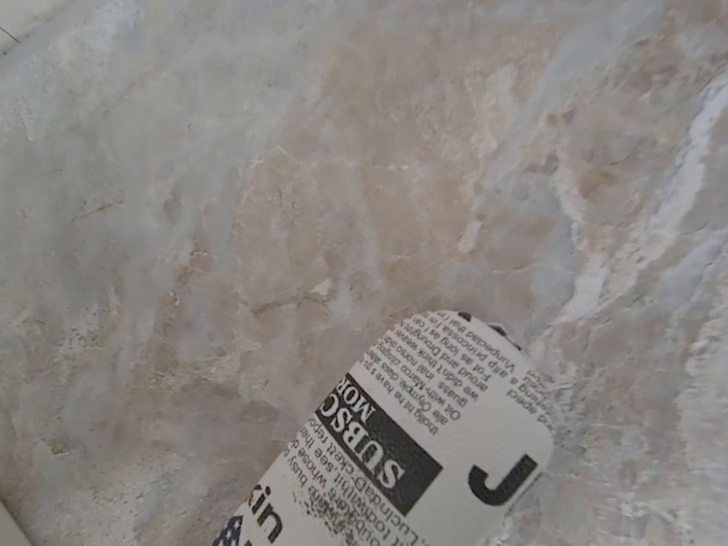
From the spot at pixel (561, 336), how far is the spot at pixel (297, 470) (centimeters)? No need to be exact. Around 9 cm.
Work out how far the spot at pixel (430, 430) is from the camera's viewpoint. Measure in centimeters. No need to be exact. About 14 cm from the camera.
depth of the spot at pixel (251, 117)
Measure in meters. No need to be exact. Close to 0.22 m.
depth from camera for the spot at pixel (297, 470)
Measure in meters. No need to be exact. The spot at pixel (297, 470) sits about 0.15 m away.
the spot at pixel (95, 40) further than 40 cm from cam no
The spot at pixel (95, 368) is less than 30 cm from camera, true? yes
